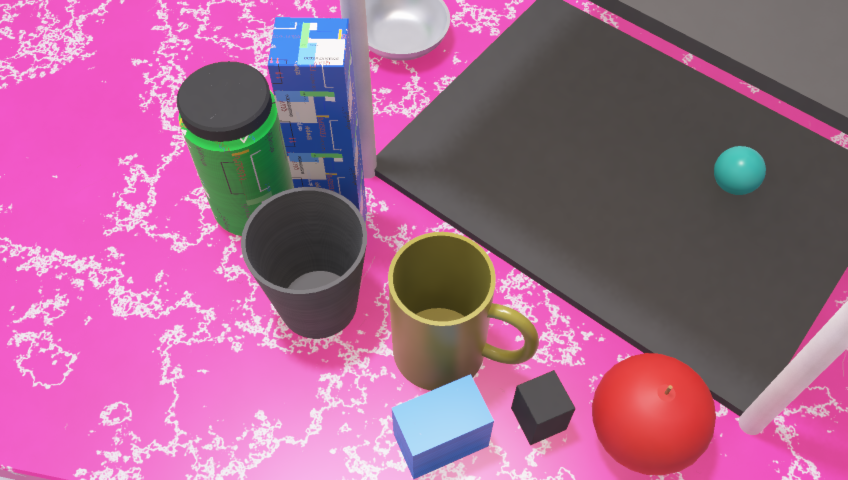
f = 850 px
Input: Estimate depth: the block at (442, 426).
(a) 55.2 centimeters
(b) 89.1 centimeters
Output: a
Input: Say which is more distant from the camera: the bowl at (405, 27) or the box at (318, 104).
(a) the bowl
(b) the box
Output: a
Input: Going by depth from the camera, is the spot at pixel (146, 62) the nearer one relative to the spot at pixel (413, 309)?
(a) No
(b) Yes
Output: a
